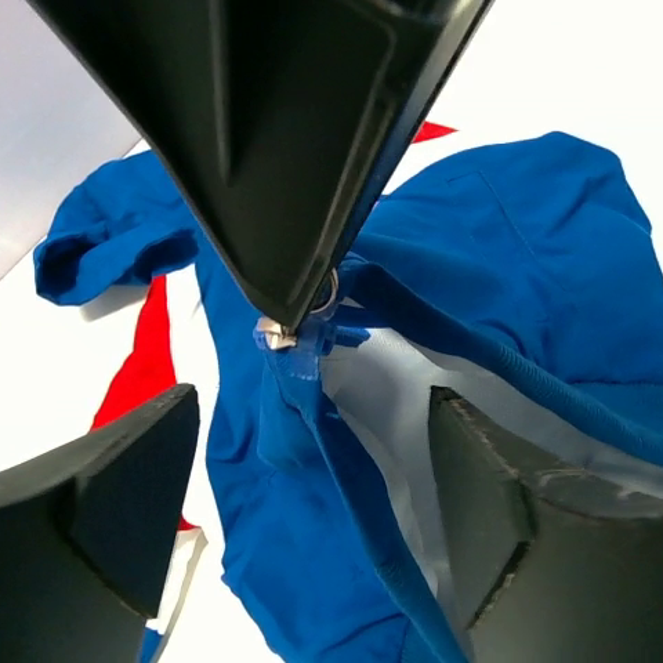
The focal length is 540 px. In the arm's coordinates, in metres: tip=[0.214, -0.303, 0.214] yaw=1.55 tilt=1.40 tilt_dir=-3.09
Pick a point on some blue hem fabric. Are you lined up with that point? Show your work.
Blue hem fabric: at (508, 258)
Going straight down, the gripper lands at: (311, 397)
Offset right in the picture: about 0.053 m
Offset up in the picture: about 0.110 m
Picture right, in the arm's axes = (cos(yaw), sin(yaw)) = (cos(1.55), sin(1.55)) = (0.021, 1.000)
Picture up, in the arm's axes = (-sin(yaw), cos(yaw)) = (-1.000, 0.021)
Move = offset right * picture right + offset up * picture up = 0.053 * (0.021, 1.000) + 0.110 * (-1.000, 0.021) = (-0.109, 0.055) m
New position = tip + move = (0.214, -0.303) + (-0.109, 0.055) = (0.105, -0.248) m
Length of the move = sqrt((-0.109)^2 + 0.055^2) = 0.122 m
Lined up (within 0.02 m)? 0.122 >= 0.02, so no
